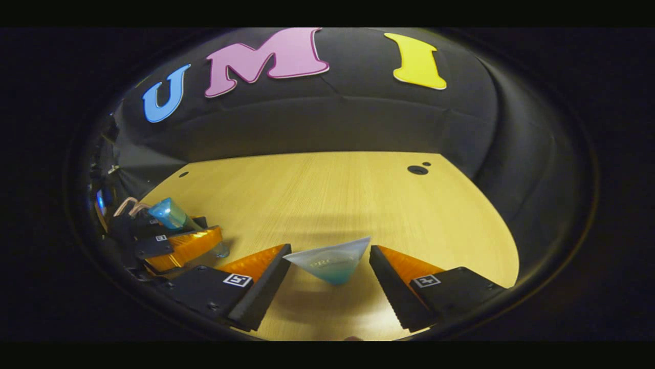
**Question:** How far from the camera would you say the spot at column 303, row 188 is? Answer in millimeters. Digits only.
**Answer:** 303

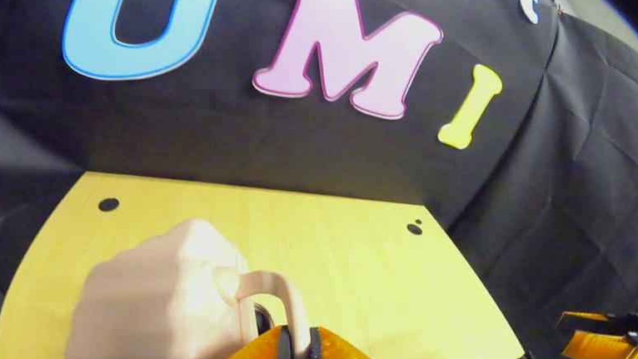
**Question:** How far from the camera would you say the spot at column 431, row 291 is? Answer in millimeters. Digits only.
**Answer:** 618

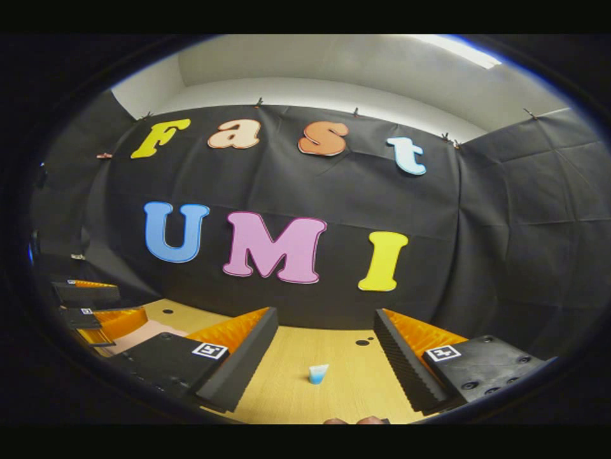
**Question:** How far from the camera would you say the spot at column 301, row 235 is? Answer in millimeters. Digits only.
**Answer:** 716

